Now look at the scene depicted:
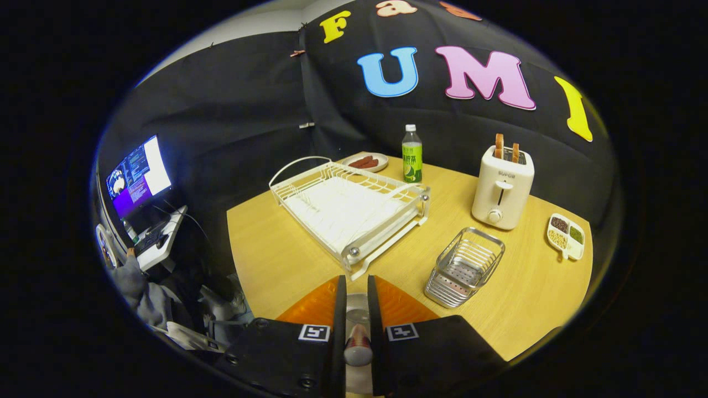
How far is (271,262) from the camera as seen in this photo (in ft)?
1.171

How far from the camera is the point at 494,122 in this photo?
42.3cm

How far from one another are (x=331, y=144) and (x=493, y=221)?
103.5 centimetres

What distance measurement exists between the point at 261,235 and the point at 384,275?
35.2cm

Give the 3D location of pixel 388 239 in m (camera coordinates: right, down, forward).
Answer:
(0.059, 0.077, 0.363)

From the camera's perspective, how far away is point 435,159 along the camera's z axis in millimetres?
694

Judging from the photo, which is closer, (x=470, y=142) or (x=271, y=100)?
(x=470, y=142)

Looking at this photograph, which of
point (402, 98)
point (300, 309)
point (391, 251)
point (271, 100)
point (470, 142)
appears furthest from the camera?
point (271, 100)

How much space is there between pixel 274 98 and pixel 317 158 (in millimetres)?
555

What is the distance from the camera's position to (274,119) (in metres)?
0.871

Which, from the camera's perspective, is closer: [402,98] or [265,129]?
[402,98]

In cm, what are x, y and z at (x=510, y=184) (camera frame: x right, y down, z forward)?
(28.4, -4.8, 25.1)

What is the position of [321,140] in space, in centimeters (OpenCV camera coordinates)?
(-24.2, -48.4, 107.4)

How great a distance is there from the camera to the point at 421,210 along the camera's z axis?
0.408m

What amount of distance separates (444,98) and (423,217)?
0.523m

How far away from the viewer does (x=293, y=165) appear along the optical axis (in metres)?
1.079

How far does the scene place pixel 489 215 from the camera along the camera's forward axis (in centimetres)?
31.1

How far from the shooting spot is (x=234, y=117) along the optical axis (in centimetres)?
70.5

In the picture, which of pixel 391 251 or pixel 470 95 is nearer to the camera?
pixel 391 251

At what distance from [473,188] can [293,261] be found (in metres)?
0.554

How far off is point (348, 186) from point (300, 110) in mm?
798

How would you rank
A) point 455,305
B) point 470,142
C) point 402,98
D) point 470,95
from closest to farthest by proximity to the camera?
point 455,305 → point 470,95 → point 470,142 → point 402,98

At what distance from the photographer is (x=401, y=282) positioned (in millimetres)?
272
